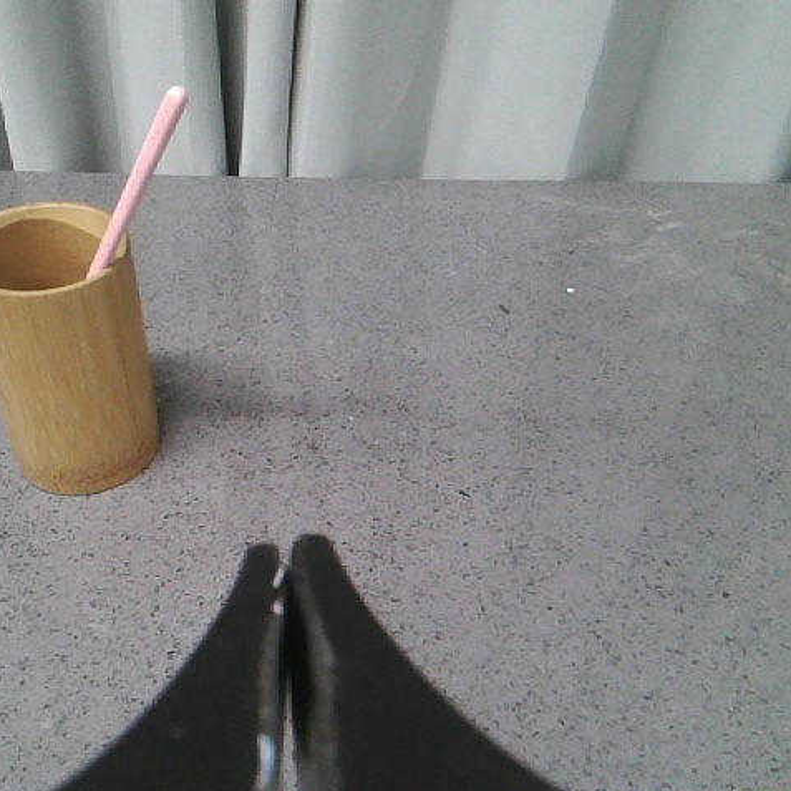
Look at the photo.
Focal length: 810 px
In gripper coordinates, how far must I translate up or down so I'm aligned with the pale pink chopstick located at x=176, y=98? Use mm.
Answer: Move the gripper 62 millimetres up.
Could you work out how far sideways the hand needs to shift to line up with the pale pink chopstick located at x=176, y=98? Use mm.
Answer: Maybe 43 millimetres left.
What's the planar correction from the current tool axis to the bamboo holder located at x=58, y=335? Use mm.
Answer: The gripper should go 102 millimetres left and 36 millimetres down.
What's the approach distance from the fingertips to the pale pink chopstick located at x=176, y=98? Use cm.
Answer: Approx. 21.1 centimetres.
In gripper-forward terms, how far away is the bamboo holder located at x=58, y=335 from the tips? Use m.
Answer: Close to 0.241 metres.
